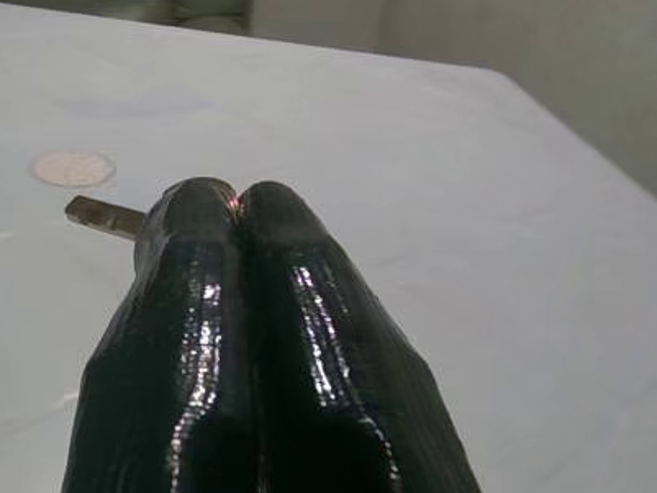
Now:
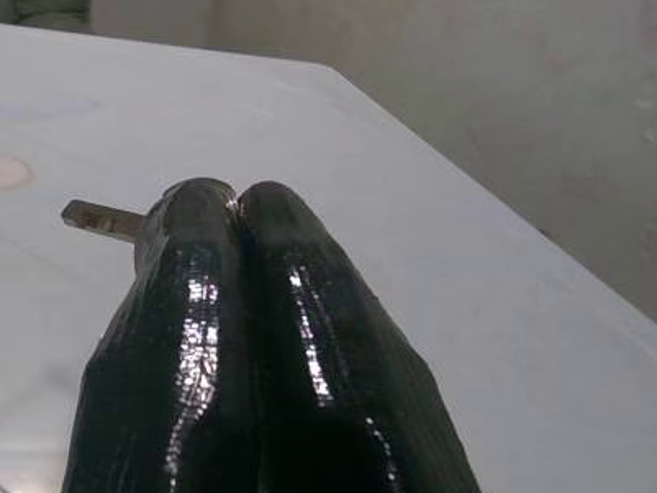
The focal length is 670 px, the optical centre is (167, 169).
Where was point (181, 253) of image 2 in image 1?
on the gripper
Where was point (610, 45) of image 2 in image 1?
out of view
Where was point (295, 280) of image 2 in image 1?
on the gripper
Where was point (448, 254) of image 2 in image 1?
[613, 307]
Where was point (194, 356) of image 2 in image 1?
moved
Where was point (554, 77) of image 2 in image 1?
out of view
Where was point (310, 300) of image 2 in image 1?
on the gripper
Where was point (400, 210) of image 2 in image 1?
[555, 245]
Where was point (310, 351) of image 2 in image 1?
on the gripper
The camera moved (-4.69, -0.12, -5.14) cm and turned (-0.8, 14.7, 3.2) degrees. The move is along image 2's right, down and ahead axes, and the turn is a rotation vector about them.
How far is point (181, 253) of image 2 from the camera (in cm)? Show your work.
In image 1: it moves with the camera, so can't triangulate
Estimated depth: about 7.3 cm
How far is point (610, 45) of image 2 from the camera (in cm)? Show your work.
In image 1: out of view, so can't triangulate
Estimated depth: about 57.3 cm
